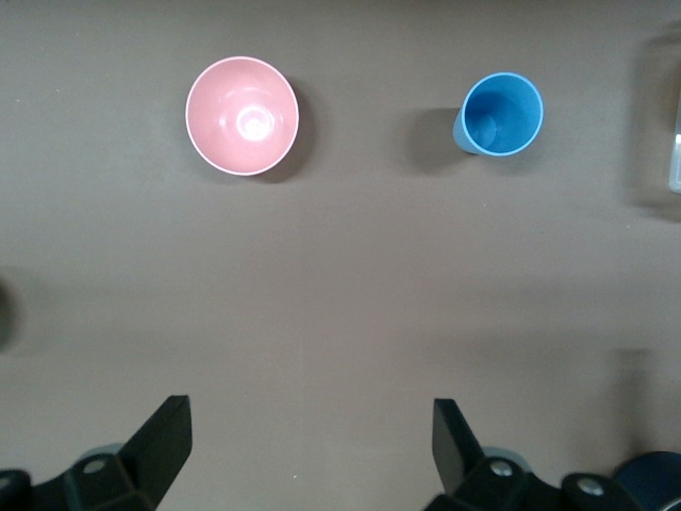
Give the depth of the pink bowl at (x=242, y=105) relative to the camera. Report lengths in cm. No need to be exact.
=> 52 cm.
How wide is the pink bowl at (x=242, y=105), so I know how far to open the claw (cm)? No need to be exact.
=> I'd estimate 13 cm.
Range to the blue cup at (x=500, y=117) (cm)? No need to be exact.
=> 50 cm or so.
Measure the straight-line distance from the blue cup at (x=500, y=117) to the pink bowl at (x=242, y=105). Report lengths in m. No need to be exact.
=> Close to 0.32 m.
